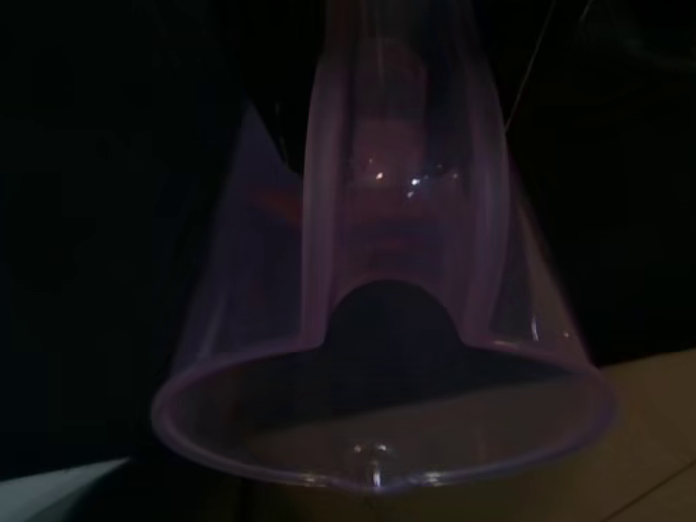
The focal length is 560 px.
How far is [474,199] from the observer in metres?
0.074

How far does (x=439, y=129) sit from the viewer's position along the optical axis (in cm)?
7.7

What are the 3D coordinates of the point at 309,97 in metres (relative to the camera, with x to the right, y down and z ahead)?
(-0.005, -0.021, 0.072)

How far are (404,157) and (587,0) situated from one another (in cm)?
2.9

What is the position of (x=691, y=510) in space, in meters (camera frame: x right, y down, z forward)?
(0.476, 0.346, 0.789)

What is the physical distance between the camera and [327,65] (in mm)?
70

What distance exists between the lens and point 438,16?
7.6 centimetres

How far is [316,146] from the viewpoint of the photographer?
0.243 ft

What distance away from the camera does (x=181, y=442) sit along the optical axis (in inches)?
4.26

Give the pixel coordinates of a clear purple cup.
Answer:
[387, 326]

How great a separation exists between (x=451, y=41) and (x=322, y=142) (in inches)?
0.88

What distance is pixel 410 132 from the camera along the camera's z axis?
0.079 m

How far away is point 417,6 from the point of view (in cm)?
7.7
